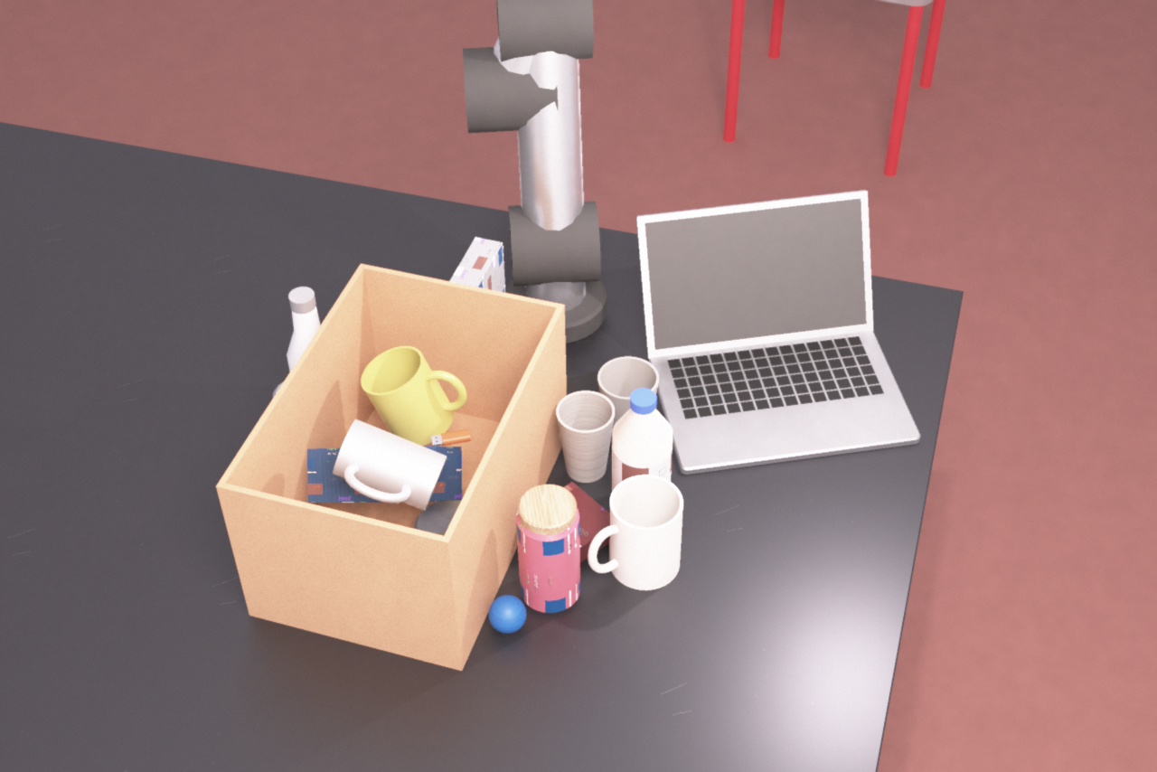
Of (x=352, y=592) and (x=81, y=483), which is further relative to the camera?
(x=81, y=483)

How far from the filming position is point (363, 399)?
1.963 metres

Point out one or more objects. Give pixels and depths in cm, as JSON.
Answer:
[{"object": "laptop", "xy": [767, 333], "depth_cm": 207.1}]

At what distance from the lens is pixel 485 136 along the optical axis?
11.886 feet

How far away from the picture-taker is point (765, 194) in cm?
345.3

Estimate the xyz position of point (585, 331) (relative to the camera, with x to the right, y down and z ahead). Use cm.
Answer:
(0.9, -7.4, 209.1)

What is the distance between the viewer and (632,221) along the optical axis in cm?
338.8

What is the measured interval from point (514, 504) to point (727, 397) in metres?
0.361

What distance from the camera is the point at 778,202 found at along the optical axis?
6.661ft

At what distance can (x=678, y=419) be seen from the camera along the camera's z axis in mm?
1974

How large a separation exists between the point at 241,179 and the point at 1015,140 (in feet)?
6.473

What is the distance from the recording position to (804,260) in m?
2.054

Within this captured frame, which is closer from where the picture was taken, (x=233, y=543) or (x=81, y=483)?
(x=233, y=543)

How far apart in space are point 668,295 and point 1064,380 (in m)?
1.288

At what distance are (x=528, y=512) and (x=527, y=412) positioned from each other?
0.132m

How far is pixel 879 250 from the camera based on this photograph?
3308 mm

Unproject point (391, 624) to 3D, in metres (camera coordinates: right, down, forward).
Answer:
(-0.204, 0.261, 1.695)

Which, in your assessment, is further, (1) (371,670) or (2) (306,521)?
(1) (371,670)
